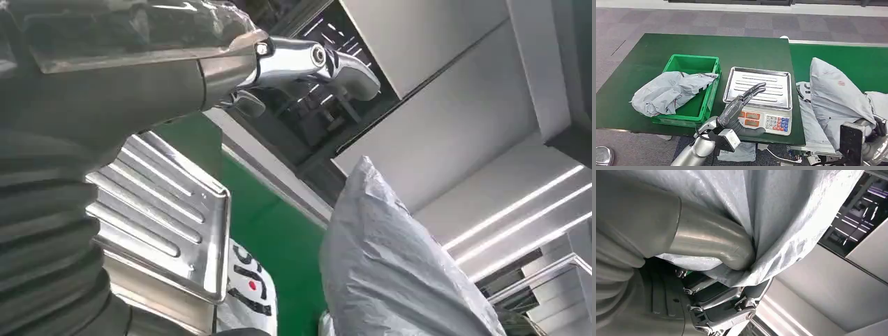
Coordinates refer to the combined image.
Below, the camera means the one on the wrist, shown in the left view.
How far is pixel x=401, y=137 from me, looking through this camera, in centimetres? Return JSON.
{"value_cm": 295.1}
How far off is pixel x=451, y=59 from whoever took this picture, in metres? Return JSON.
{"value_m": 2.635}
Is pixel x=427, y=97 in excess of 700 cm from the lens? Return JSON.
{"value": false}
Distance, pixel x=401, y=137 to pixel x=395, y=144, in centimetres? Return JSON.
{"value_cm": 8.6}
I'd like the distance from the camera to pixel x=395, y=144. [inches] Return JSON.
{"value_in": 117.3}
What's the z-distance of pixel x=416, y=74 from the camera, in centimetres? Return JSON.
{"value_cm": 267.6}
